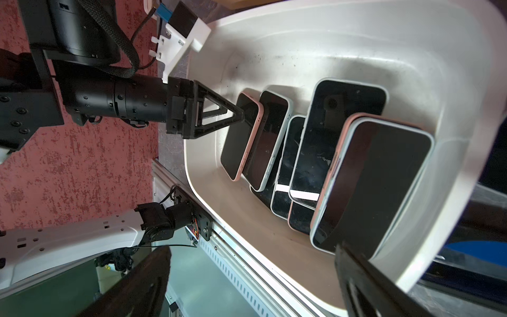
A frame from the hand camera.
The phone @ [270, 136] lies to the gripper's right.
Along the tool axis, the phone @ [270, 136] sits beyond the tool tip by 20.6 centimetres.
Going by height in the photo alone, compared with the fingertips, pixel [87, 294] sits lower.
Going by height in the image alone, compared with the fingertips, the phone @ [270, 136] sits higher.
